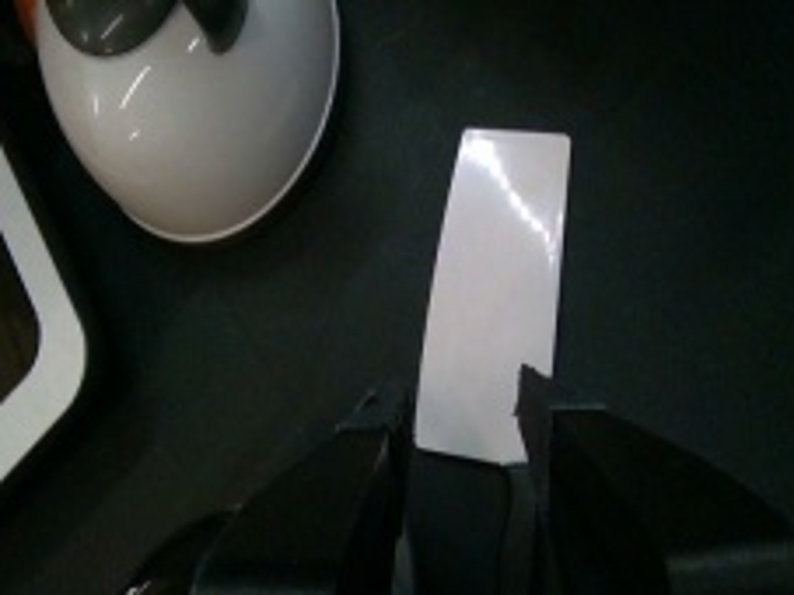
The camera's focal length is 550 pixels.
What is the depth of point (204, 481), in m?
0.227
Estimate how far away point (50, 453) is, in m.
0.237
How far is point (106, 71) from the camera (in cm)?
18.6
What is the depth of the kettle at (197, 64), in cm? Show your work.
True size: about 10.5 cm
Edge pixels: (43, 64), (337, 64)
Size in pixels = 337 - 43 = 294 px
Depth = focal length * true size / size in pixels = 550 * 10.5 / 294 = 19.6 cm
